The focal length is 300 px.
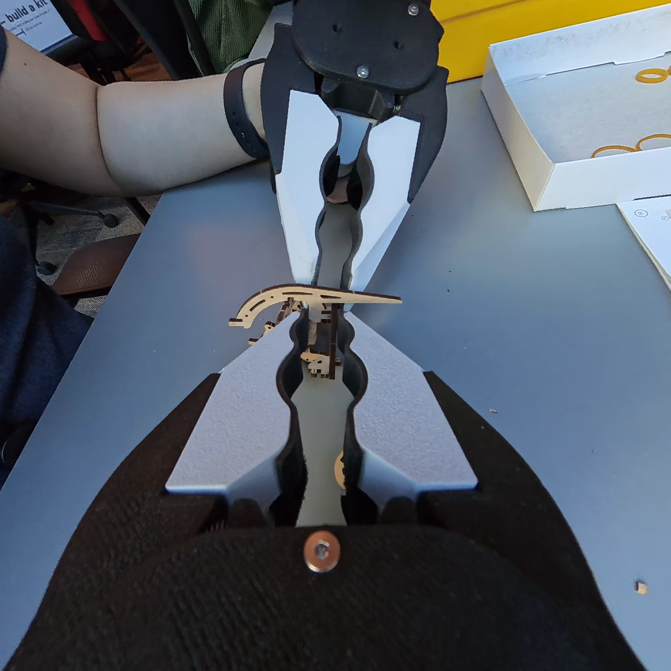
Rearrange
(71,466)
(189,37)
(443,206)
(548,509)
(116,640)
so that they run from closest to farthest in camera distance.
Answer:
(116,640)
(548,509)
(71,466)
(443,206)
(189,37)

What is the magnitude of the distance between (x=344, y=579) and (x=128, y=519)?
0.04m

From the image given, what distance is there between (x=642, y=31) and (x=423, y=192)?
0.24m

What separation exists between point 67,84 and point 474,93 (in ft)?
1.25

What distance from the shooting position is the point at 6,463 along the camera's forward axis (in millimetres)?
182

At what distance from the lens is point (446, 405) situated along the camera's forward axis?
0.08 metres

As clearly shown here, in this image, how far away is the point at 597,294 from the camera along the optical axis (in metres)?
0.17

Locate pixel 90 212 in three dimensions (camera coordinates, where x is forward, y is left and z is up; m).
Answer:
(1.555, 1.276, 0.641)

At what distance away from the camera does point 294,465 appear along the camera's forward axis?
0.248 ft

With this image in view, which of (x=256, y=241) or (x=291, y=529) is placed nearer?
(x=291, y=529)

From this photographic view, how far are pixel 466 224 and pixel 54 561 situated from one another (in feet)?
1.03

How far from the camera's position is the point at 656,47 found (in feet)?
0.90

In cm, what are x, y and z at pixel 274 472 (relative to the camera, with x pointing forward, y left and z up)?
(6.8, 1.4, -3.1)

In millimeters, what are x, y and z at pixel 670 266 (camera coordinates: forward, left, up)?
(172, -183, 38)

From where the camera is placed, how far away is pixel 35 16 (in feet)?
1.58

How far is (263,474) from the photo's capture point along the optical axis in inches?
2.61

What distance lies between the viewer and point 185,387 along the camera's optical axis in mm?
190

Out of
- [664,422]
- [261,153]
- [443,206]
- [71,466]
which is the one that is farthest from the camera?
[261,153]

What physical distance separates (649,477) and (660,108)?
0.937 feet

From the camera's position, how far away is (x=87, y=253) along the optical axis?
1.426 feet

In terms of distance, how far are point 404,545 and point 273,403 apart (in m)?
0.05

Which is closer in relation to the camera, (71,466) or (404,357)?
(404,357)

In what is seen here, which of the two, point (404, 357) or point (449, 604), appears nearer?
point (449, 604)
